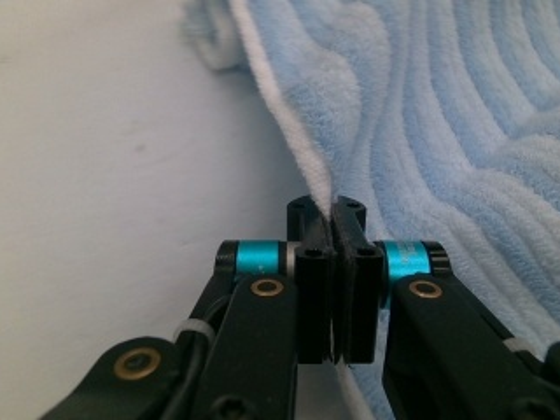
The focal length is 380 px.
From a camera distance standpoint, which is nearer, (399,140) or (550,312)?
(550,312)

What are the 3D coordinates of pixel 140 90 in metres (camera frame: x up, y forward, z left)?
(0.046, 0.146, 0.053)

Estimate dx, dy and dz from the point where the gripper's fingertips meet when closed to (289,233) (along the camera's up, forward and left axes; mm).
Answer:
(2, -18, 9)

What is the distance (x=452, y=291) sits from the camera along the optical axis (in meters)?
0.068

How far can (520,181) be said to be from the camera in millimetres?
105

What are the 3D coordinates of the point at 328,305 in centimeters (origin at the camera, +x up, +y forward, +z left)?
(-1.9, 7.7, -1.0)

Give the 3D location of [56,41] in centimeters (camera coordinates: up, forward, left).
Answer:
(7.0, 15.7, 9.2)

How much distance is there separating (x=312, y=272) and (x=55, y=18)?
166mm

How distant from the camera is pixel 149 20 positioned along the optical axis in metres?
0.165

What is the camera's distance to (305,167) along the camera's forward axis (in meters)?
0.095

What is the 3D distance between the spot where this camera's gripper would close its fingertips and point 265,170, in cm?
3.1

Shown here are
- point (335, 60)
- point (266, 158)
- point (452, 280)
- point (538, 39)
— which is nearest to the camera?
point (452, 280)

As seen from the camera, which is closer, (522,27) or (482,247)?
(482,247)

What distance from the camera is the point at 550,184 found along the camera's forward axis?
0.342 feet

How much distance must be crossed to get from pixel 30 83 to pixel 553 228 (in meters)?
0.181

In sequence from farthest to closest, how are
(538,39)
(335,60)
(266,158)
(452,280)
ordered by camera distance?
(538,39), (266,158), (335,60), (452,280)

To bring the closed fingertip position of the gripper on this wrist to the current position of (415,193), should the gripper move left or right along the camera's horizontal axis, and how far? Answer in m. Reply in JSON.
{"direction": "right", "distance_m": 0.028}

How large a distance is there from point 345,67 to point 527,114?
2.93 inches

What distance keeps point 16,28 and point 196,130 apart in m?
0.097

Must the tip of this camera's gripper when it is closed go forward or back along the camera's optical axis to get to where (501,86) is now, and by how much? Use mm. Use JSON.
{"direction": "forward", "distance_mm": 27}

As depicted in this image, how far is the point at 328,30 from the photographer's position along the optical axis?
0.375ft

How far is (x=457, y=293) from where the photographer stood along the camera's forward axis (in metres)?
0.068

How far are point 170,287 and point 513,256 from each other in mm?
92

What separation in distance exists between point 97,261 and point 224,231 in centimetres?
3.8

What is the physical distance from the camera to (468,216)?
10.0 centimetres

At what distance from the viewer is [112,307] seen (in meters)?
0.107
